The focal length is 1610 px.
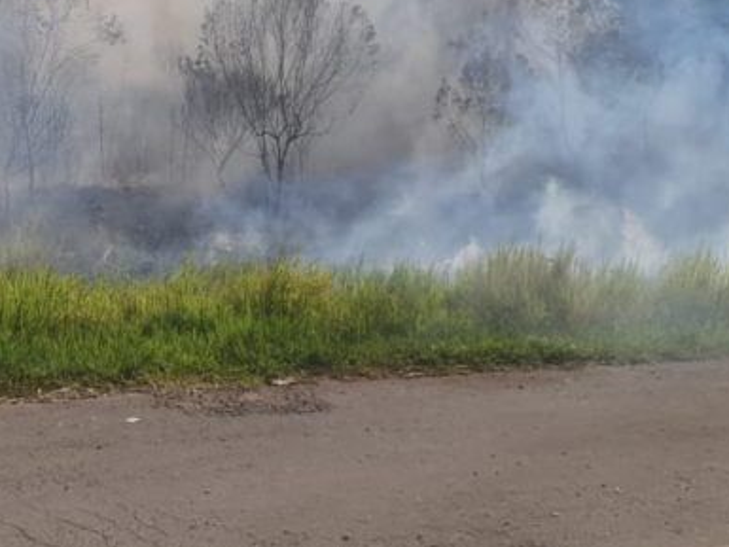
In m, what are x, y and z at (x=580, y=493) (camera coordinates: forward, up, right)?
(6.49, -0.84, 0.81)

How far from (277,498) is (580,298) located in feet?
13.6

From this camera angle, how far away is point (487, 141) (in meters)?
17.4

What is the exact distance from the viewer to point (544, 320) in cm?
968

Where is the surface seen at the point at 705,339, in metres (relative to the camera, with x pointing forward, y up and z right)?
(9.62, -0.36, 1.90)

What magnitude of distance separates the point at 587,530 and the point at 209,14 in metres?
13.6

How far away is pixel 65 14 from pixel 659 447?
12340 millimetres

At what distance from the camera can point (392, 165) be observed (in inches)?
768

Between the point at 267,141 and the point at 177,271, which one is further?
the point at 267,141

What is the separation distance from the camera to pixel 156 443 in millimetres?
6843

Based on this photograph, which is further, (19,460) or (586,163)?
(586,163)

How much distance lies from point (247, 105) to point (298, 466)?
11.0m

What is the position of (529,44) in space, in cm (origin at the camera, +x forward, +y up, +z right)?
(1748, 244, 172)

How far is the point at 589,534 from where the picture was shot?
5967 millimetres

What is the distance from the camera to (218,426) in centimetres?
721

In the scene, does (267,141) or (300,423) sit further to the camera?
(267,141)

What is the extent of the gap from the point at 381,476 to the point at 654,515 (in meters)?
1.04

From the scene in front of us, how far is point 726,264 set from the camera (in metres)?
12.0

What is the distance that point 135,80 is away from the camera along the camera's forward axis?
65.9 ft

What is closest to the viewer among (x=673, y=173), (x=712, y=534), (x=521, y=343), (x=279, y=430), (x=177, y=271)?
(x=712, y=534)

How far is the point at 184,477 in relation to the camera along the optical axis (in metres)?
6.36

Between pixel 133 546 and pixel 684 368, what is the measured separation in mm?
4377

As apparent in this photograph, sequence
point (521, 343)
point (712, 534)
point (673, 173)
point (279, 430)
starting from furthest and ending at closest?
1. point (673, 173)
2. point (521, 343)
3. point (279, 430)
4. point (712, 534)
